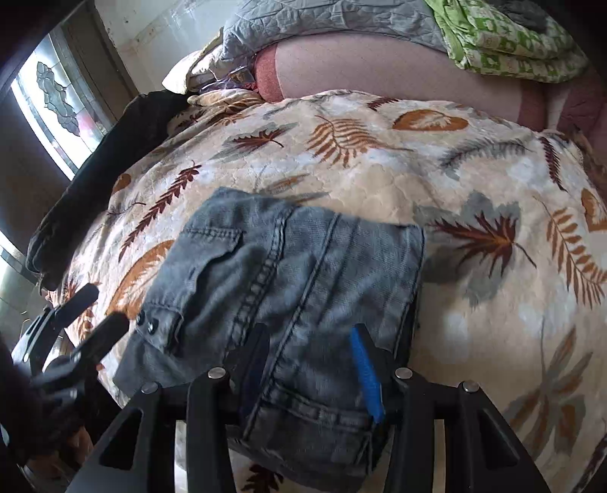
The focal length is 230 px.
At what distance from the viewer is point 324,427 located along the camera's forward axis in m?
0.110

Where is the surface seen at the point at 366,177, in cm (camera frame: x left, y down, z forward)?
(-6.5, -9.9, 23.8)

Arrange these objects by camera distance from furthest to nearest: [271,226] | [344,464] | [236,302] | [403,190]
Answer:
[403,190] → [271,226] → [236,302] → [344,464]

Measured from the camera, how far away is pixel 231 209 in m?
0.196

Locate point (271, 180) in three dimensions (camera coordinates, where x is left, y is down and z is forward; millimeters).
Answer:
(48, -116, 294)

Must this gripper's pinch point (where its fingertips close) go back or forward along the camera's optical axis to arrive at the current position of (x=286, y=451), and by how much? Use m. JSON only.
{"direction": "back", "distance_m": 0.027}

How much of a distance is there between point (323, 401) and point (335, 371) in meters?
0.019

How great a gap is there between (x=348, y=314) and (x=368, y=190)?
149mm

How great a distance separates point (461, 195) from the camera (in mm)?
216

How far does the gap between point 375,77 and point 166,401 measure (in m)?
0.625

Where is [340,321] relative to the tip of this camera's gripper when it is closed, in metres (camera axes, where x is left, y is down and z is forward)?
(-0.019, -0.003, 0.014)

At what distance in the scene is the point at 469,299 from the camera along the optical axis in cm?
16.1

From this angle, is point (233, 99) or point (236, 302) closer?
point (236, 302)

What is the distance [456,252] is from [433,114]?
329 mm

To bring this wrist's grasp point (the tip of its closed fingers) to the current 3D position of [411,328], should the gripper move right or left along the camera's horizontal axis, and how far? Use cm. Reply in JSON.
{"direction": "right", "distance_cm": 7.1}

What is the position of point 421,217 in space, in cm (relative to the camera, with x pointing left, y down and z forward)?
(-11.5, -5.0, 21.1)

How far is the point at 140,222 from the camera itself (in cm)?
32.7

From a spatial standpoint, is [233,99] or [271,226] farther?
[233,99]

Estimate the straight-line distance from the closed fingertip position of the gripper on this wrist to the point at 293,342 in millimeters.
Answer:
17

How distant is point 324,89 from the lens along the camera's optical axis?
456 millimetres

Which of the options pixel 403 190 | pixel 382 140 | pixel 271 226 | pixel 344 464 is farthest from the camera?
pixel 382 140

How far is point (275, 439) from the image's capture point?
10.6 cm

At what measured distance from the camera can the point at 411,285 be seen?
14.6cm

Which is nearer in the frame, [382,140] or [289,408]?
[289,408]

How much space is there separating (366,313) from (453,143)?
0.313 m

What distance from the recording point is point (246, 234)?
7.22 inches

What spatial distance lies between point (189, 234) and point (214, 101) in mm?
593
